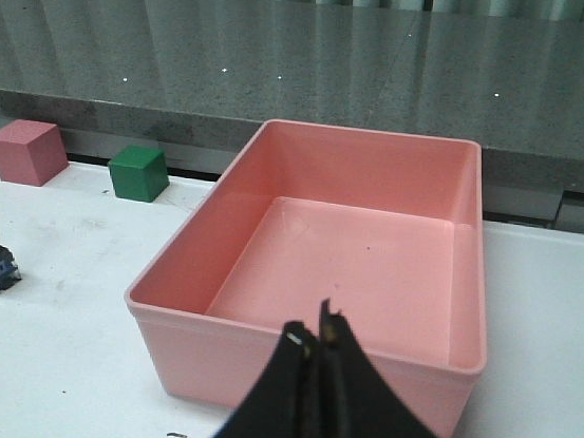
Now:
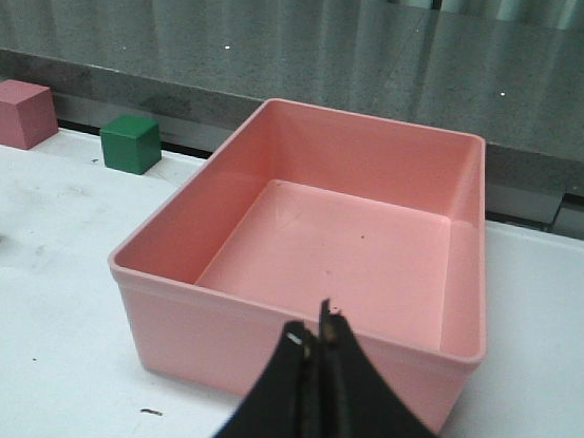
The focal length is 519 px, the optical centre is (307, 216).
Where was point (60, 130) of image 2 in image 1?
[70, 163]
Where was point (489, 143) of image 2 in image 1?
[485, 147]
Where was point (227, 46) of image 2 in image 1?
[224, 69]
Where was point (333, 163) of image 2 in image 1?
[334, 177]
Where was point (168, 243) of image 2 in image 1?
[180, 273]
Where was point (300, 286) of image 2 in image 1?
[310, 302]
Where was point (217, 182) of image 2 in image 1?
[223, 208]
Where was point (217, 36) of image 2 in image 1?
[213, 59]
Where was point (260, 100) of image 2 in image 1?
[259, 122]
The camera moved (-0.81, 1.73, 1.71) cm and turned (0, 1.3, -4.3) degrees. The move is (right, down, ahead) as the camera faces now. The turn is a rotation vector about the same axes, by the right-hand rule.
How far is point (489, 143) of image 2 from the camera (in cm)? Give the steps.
In image 1: (485, 147)
Lens distortion: small
Without the rotation = (485, 147) rotated by (0, -1.3, 4.3) degrees = (477, 161)
Parallax in y = 161 - 143 = 18 px
Pixels from centre = 161 - 216 = -55 px
Depth = (focal length * move down - pixels from centre * move ahead) / parallax = (519 * 1.73 - (-55) * 1.71) / 18 = (897.87 - (-94.05)) / 18 = 991.92 / 18 = 55.1 cm
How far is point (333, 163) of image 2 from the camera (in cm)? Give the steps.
In image 1: (334, 177)
Lens distortion: small
Without the rotation = (334, 177) rotated by (0, -1.3, 4.3) degrees = (325, 179)
Parallax in y = 179 - 163 = 16 px
Pixels from centre = 179 - 216 = -37 px
Depth = (focal length * move down - pixels from centre * move ahead) / parallax = (519 * 1.73 - (-37) * 1.71) / 16 = (897.87 - (-63.27)) / 16 = 961.14 / 16 = 60.1 cm
